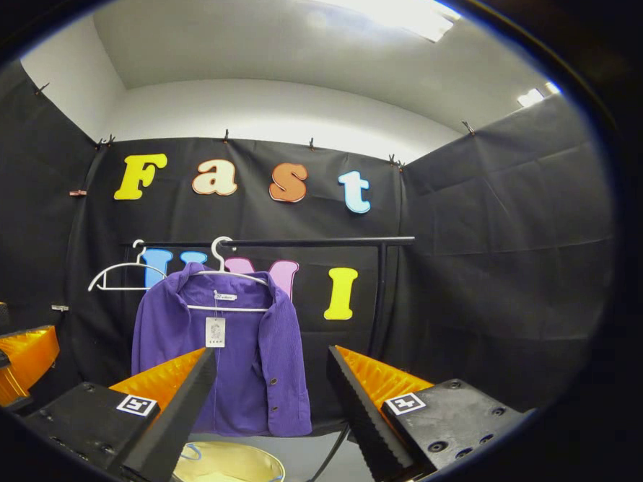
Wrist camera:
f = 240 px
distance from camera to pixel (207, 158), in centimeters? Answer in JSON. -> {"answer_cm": 105.9}
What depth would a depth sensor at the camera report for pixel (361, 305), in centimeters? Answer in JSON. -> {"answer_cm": 121.8}
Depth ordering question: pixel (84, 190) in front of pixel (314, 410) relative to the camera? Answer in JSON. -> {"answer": true}
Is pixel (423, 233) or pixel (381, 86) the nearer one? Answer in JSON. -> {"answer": "pixel (423, 233)"}
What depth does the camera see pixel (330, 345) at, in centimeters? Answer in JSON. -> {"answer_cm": 112.6}
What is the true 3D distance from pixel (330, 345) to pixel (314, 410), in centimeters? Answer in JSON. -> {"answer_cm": 53.0}
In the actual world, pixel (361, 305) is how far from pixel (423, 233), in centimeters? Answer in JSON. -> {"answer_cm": 56.8}
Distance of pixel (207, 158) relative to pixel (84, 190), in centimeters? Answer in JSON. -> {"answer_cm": 76.5}
